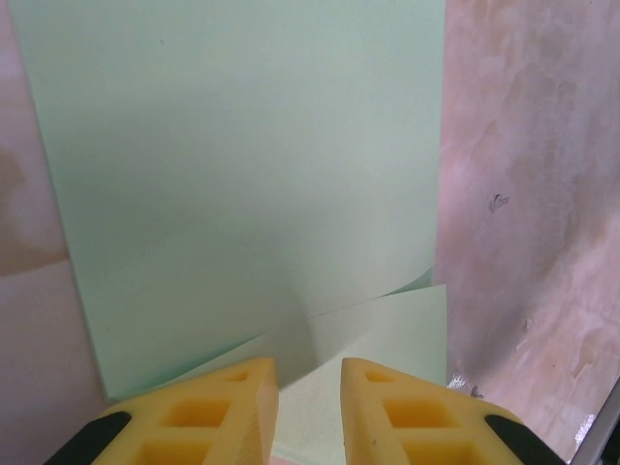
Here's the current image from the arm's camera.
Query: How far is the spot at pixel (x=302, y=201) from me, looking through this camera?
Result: 0.093 meters
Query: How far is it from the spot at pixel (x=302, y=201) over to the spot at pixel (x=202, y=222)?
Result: 0.026 meters
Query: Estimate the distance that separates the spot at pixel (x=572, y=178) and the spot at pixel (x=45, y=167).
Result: 0.214 meters
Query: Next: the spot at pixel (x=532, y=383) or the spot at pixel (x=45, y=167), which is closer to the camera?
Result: The spot at pixel (x=45, y=167)
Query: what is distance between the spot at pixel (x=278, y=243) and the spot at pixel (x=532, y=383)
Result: 0.179 meters
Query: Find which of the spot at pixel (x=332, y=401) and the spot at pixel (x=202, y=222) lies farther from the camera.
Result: The spot at pixel (x=332, y=401)
